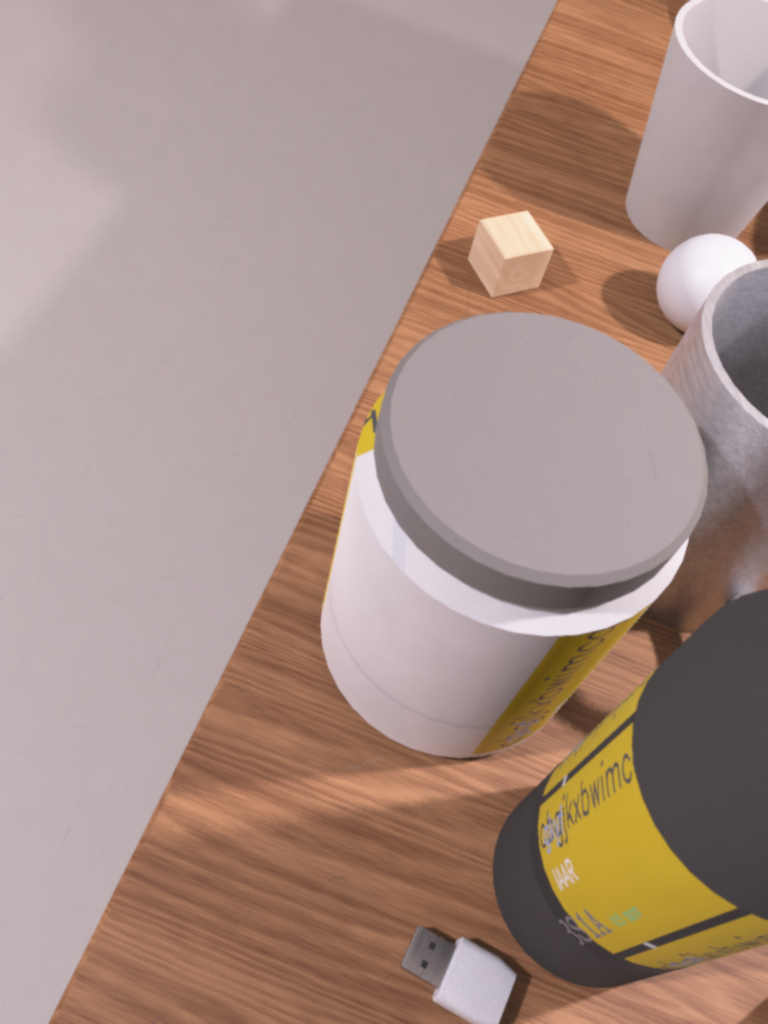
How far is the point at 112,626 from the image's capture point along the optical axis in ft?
3.194

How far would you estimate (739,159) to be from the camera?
39.7cm

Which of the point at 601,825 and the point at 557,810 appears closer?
the point at 601,825

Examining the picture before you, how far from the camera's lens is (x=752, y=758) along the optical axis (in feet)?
0.518

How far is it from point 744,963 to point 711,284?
25.3cm

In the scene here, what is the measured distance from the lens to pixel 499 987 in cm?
26.4

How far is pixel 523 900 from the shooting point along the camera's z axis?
26.2 cm

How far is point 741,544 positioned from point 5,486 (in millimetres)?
913

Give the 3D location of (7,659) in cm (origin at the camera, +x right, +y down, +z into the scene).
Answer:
(-37.2, 14.6, 93.9)

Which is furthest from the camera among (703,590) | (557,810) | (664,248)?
(664,248)

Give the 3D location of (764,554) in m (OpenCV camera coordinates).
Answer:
(0.118, 0.013, 0.294)

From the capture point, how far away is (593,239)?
448 millimetres

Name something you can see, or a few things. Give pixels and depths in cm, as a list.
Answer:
- block (510, 253): 39.8 cm
- jar (504, 528): 21.1 cm

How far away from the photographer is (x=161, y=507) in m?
1.055

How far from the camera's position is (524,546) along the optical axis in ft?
0.686

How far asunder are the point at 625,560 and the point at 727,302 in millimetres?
129

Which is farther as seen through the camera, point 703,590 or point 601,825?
point 703,590

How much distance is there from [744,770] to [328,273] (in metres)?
1.189
